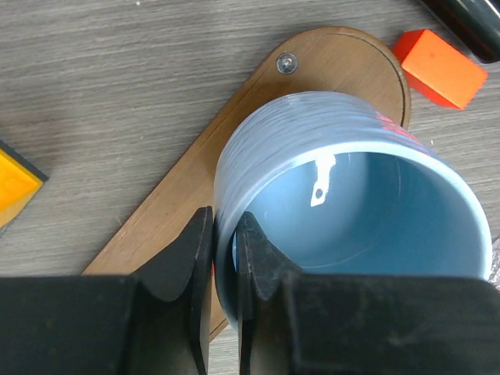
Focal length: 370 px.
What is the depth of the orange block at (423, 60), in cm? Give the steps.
Real span ≈ 5.6 cm
Opposite edges: (398, 41), (472, 96)
Span in pixels = √((472 - 398)² + (96 - 41)²) = 92 px
Depth = focal length · real span / span in pixels = 370 · 5.6 / 92 = 22.5 cm
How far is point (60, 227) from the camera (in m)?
0.260
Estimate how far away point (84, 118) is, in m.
0.240
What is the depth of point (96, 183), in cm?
25.2
